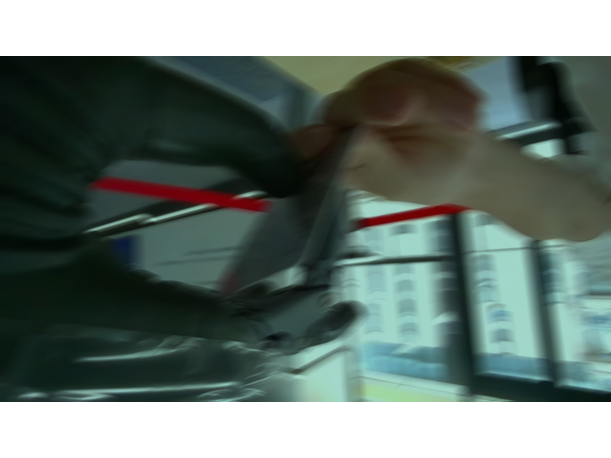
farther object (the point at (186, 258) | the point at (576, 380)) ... point at (186, 258)
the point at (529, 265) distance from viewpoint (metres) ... 2.96
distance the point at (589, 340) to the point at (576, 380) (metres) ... 0.37
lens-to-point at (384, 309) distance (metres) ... 3.74
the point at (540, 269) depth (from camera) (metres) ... 2.89
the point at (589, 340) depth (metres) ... 2.68
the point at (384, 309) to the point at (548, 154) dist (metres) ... 2.24
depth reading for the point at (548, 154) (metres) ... 2.57
